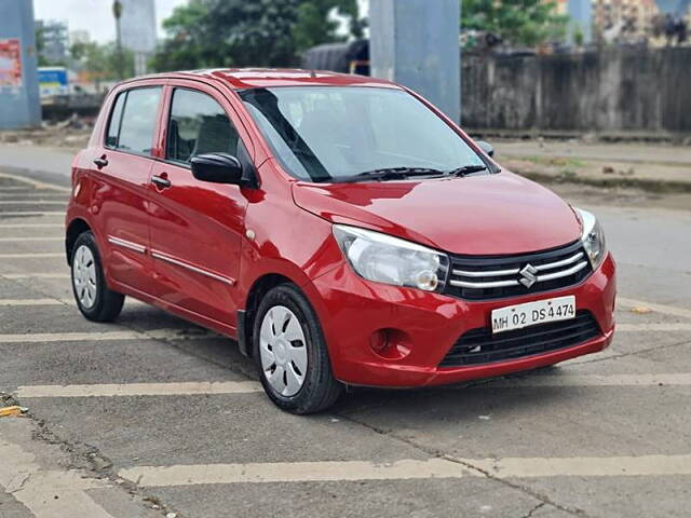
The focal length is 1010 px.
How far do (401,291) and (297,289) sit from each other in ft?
1.94

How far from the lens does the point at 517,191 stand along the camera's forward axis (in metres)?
5.26

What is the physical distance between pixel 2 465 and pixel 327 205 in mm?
1860

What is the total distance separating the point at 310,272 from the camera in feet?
15.3

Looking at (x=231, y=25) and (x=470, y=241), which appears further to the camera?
(x=231, y=25)

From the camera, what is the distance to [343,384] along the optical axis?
4820 millimetres

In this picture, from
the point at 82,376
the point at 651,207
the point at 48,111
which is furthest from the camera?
the point at 48,111

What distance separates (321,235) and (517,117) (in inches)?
835

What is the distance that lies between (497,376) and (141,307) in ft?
12.1

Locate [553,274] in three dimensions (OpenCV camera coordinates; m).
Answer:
(0.97, 0.07, 4.72)

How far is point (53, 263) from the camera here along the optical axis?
31.3 feet

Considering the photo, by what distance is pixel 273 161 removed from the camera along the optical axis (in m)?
5.21

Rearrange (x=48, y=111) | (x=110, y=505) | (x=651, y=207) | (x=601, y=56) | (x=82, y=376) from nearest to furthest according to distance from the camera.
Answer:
(x=110, y=505) < (x=82, y=376) < (x=651, y=207) < (x=601, y=56) < (x=48, y=111)

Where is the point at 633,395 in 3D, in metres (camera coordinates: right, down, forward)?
(1.47, 0.70, 5.16)

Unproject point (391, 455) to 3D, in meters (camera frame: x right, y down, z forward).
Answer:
(0.20, 0.85, 4.35)

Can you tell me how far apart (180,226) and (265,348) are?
1.07 m

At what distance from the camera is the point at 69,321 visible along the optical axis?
7.11m

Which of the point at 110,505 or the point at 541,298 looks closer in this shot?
the point at 110,505

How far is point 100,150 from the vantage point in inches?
272

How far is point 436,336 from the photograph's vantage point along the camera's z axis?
4.46 metres

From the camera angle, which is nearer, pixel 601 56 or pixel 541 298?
pixel 541 298

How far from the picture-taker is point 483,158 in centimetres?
596

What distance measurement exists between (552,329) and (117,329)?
328 centimetres
